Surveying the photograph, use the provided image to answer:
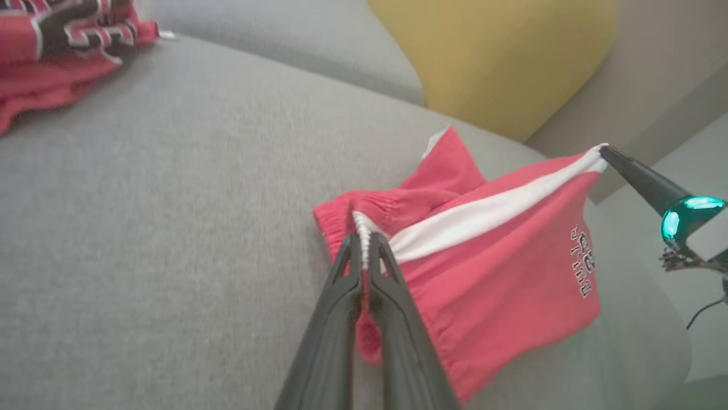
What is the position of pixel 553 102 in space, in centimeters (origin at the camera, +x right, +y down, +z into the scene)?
(47.1, -28.5, 67.5)

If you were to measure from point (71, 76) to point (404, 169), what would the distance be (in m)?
0.261

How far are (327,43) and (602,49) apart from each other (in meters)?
0.606

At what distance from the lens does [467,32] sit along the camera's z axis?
24.46 inches

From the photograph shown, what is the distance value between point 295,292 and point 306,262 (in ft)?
0.068

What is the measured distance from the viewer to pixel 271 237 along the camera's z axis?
0.176 m

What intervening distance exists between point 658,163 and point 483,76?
22.05 inches

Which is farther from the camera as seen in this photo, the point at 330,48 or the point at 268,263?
the point at 330,48

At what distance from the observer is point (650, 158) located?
676 millimetres

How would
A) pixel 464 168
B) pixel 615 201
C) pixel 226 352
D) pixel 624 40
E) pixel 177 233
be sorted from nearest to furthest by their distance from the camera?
1. pixel 226 352
2. pixel 177 233
3. pixel 464 168
4. pixel 624 40
5. pixel 615 201

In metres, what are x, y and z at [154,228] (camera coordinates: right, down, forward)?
(-0.115, 0.006, 0.150)

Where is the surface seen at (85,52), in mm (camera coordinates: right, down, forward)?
(-184, -109, 171)

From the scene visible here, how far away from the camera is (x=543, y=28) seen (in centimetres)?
52.4

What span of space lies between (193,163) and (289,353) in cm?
13.7

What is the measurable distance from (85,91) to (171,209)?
116 millimetres

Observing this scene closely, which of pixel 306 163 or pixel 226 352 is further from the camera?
pixel 306 163

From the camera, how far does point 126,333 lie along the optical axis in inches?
4.72

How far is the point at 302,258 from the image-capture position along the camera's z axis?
0.177 meters

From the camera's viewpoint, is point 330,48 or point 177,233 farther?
point 330,48

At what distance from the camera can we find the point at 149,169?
168 mm

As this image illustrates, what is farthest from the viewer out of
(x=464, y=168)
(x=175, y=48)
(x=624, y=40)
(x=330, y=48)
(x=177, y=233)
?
(x=624, y=40)

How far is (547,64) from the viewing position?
58.3 centimetres

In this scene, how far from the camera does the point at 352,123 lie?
304mm
